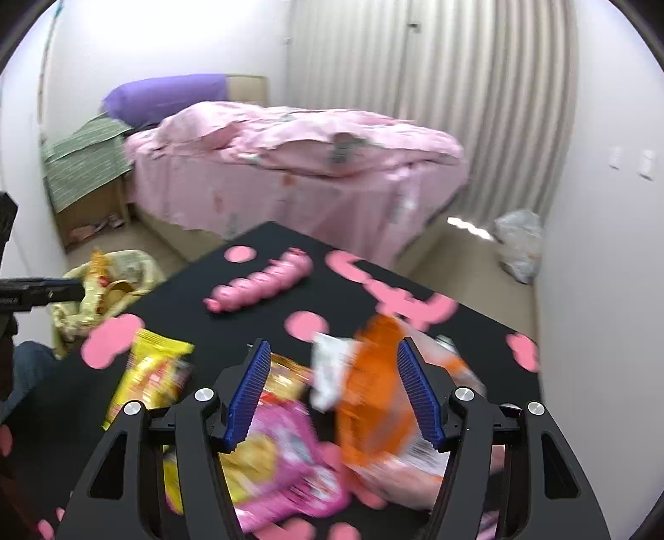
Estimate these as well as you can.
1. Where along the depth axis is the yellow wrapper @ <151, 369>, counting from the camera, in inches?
7.4 in.
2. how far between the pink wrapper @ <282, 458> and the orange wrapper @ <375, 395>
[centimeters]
8.7 cm.
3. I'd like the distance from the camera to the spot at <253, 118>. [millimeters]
723 mm.
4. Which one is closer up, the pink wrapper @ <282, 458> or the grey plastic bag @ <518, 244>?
The pink wrapper.
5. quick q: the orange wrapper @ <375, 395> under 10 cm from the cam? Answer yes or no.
No.
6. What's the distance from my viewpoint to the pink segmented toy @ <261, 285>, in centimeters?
30.5 cm.
